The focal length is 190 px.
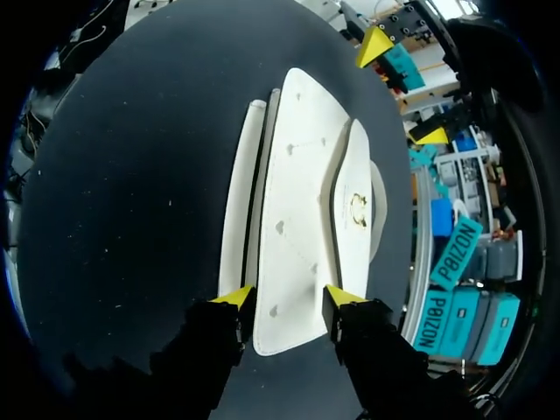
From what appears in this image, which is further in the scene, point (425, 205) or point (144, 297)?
point (425, 205)

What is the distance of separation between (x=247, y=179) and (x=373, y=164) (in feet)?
0.736

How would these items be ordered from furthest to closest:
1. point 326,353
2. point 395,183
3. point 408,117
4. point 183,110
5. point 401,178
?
point 408,117
point 401,178
point 395,183
point 326,353
point 183,110

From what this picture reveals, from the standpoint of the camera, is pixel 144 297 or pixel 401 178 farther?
pixel 401 178

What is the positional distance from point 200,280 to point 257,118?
15.0 cm

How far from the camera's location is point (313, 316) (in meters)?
0.120

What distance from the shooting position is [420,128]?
0.447 ft

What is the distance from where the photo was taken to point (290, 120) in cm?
11.3

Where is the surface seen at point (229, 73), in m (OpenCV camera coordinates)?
(-0.062, -0.147, 0.141)

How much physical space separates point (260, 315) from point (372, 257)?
0.716ft

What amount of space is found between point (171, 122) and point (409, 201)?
523mm

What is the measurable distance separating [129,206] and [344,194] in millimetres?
159

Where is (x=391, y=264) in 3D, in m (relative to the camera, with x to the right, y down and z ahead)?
(0.205, 0.095, 0.326)

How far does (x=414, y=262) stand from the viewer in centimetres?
76.4

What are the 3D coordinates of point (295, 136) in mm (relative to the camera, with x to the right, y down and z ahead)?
(4, -54, 115)

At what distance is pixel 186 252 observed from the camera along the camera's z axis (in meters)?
0.117

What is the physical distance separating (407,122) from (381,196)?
3.545 meters

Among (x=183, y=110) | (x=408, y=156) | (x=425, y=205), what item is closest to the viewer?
(x=183, y=110)

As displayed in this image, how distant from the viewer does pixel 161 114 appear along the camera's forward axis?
10.4 centimetres

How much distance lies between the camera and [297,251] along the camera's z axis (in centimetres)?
11.3

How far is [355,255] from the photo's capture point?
14.9 cm

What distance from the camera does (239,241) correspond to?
0.140 meters
